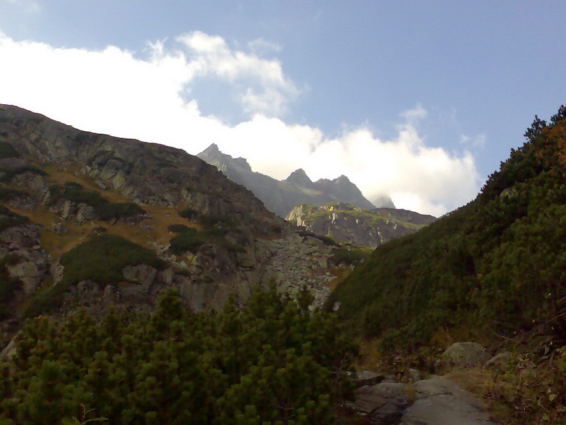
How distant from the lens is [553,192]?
9226mm

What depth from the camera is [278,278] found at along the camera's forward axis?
41.2m

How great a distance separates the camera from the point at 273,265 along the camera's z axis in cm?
4490

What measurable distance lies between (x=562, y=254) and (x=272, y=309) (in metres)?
5.14

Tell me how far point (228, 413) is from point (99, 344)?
228 cm

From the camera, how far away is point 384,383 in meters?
7.89

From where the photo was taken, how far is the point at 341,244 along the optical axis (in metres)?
57.7

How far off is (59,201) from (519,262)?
144ft

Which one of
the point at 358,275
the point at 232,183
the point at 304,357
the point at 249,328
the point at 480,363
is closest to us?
the point at 304,357

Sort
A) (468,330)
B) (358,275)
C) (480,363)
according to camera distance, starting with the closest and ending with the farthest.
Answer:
(480,363) < (468,330) < (358,275)

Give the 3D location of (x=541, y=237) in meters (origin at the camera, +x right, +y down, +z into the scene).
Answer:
(4.83, 0.48, 7.39)

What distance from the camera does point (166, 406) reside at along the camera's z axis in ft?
12.4

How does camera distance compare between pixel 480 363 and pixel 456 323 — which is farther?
pixel 456 323

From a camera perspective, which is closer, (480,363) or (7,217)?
(480,363)

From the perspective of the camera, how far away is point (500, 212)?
1100cm

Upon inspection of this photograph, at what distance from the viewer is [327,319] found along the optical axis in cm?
564

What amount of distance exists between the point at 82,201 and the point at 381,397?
42.0 meters

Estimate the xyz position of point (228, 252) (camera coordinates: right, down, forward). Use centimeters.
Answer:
(-551, 402, 3925)

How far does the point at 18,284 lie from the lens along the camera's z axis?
87.1 feet

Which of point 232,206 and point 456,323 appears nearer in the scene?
point 456,323

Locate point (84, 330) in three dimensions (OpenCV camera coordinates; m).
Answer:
(-2.78, 1.65, 5.39)

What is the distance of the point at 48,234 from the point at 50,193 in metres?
8.57

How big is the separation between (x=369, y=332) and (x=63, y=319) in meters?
18.3
